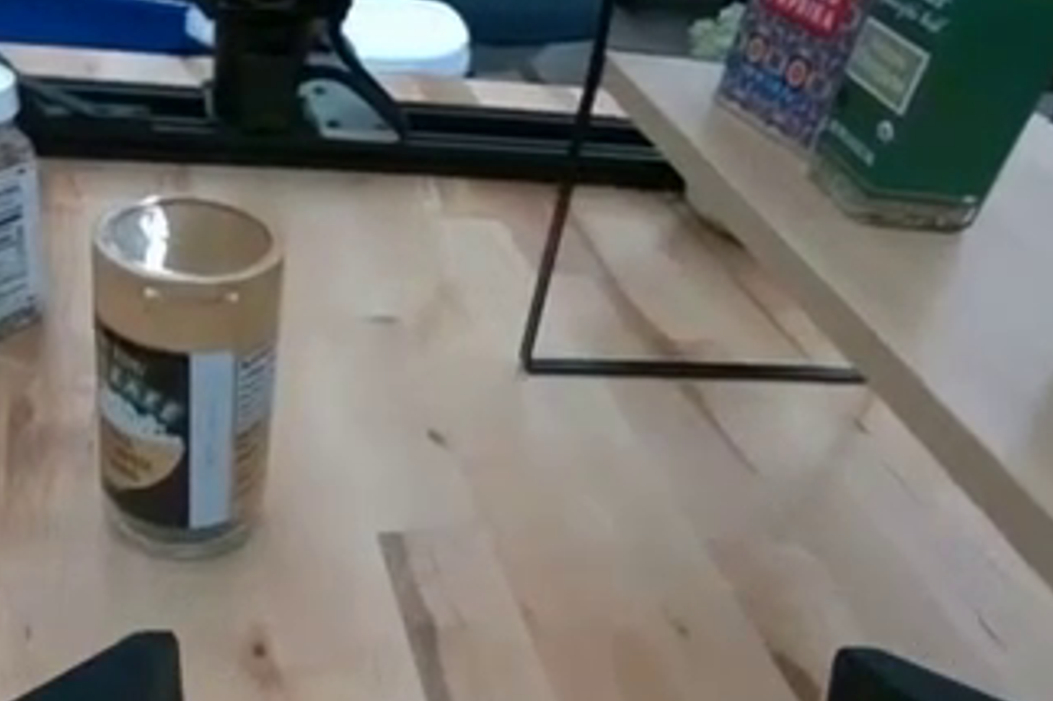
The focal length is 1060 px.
Taking its longest dimension, the tan-lidded jar at (187, 252) measures about 12 cm.
A gripper closing on the tan-lidded jar at (187, 252) needs an opening of about 5 cm.
Seen from the camera, the tan-lidded jar at (187, 252) lies at a depth of 34 cm.
